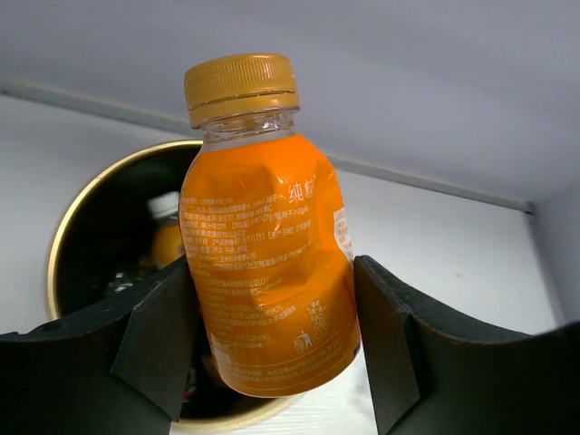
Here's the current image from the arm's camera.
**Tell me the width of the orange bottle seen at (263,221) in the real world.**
5.6 cm

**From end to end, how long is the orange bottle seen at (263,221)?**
10.9 cm

